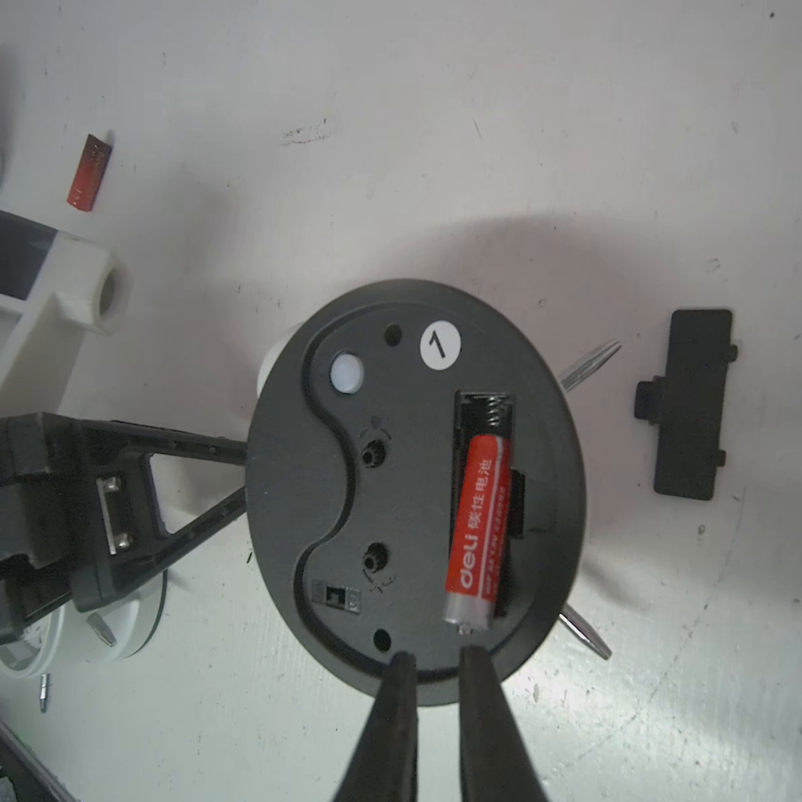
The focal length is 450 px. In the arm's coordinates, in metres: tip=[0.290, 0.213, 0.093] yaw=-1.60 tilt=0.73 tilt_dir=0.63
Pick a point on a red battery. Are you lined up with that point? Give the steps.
Red battery: at (477, 528)
Where the gripper would land, going straight down: (450, 636)
Error right in the picture ≈ 0.007 m
Error up in the picture ≈ 0.025 m
Picture right, in the arm's axes = (cos(yaw), sin(yaw)) = (cos(-1.60), sin(-1.60)) = (-0.029, -1.000)
Picture up, in the arm's axes = (-sin(yaw), cos(yaw)) = (1.000, -0.029)
Move = error right * picture right + error up * picture up = 0.007 * (-0.029, -1.000) + 0.025 * (1.000, -0.029) = (0.025, -0.008) m
Goal = tip + move = (0.290, 0.213) + (0.025, -0.008) = (0.315, 0.205) m
Length of the move = sqrt(0.025^2 + (-0.008)^2) = 0.026 m
Lined up (within 0.02 m)? 0.026 >= 0.02, so no
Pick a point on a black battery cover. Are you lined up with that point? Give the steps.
Black battery cover: at (692, 403)
Where the gripper would land, going straight down: (450, 636)
Error right in the picture ≈ 0.058 m
Error up in the picture ≈ 0.060 m
Picture right, in the arm's axes = (cos(yaw), sin(yaw)) = (cos(-1.60), sin(-1.60)) = (-0.029, -1.000)
Picture up, in the arm's axes = (-sin(yaw), cos(yaw)) = (1.000, -0.029)
Move = error right * picture right + error up * picture up = 0.058 * (-0.029, -1.000) + 0.060 * (1.000, -0.029) = (0.058, -0.060) m
Goal = tip + move = (0.290, 0.213) + (0.058, -0.060) = (0.348, 0.153) m
Length of the move = sqrt(0.058^2 + (-0.060)^2) = 0.083 m
Lined up (within 0.02 m)? 0.083 >= 0.02, so no
